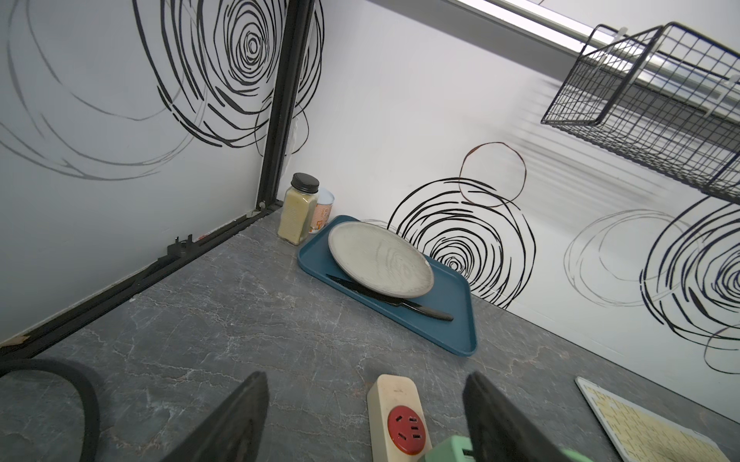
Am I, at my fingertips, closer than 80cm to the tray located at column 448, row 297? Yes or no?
yes
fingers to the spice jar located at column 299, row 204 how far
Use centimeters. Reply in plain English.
Measured from the fingertips, the spice jar located at column 299, row 204 is 34.1cm away.
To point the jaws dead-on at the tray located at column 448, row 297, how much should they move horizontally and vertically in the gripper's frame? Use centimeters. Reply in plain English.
To center the tray located at column 448, row 297 on the tool axis, the gripper moves 14.9cm right and 22.5cm down.
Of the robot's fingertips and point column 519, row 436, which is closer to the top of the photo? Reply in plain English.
The robot's fingertips are closer to the top edge than point column 519, row 436.
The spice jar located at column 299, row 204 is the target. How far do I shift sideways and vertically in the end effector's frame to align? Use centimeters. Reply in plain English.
The alignment correction needed for the spice jar located at column 299, row 204 in the gripper's own frame is 10.7cm left and 5.7cm down.
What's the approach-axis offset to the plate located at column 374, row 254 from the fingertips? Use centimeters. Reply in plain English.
Looking down the gripper's axis, the fingertips are behind the plate located at column 374, row 254 by 35.5cm.
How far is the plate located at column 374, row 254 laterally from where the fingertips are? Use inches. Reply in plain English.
The left/right gap between the gripper fingers and the plate located at column 374, row 254 measures 0.5in right.
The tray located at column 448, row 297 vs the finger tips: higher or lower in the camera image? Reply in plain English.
In the camera image, the tray located at column 448, row 297 appears higher than the finger tips.
